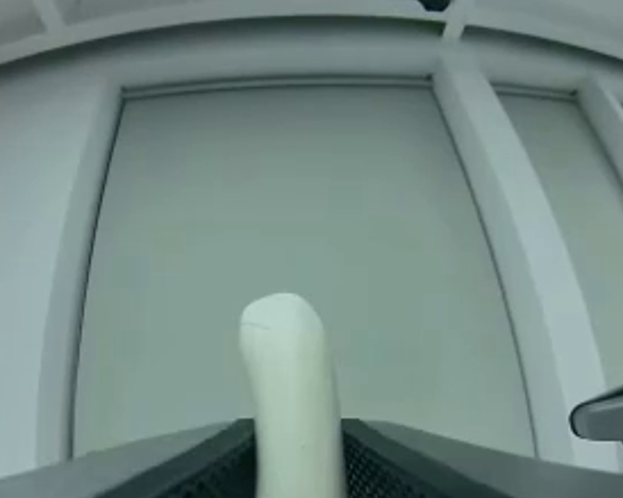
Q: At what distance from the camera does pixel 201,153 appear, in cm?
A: 142.7 centimeters from the camera.
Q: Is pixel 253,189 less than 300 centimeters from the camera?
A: Yes
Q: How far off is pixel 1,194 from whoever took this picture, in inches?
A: 42.7 inches.
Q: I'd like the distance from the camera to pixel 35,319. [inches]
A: About 35.2 inches from the camera.
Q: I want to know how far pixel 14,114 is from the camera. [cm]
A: I'd estimate 128.0 centimeters.
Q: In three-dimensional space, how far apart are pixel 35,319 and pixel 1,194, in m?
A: About 0.617 meters apart.
